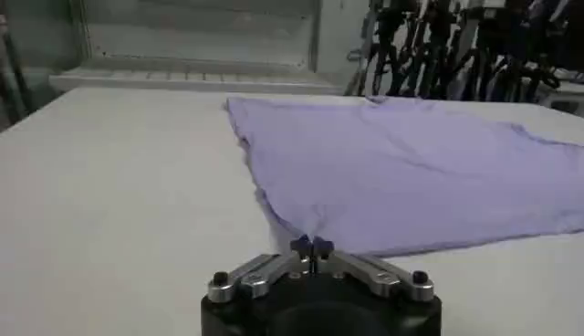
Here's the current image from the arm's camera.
Which of the point at [432, 232] and the point at [386, 187] is the camera farther from?
A) the point at [432, 232]
B) the point at [386, 187]
B)
distance camera the point at [537, 54]
A) 1435 mm
B) 1009 mm
C) 709 mm
D) 498 mm
A)
Which is further into the scene, the point at [95, 57] or the point at [544, 80]?
A) the point at [95, 57]
B) the point at [544, 80]
B)
How far off is the point at [304, 44] from whoever took this picture?
A) 641 mm
B) 1349 mm
C) 305 mm
B)
Camera-to-point at [561, 232] range?
A) 80 mm
B) 123 mm
C) 189 mm
D) 290 mm
D)
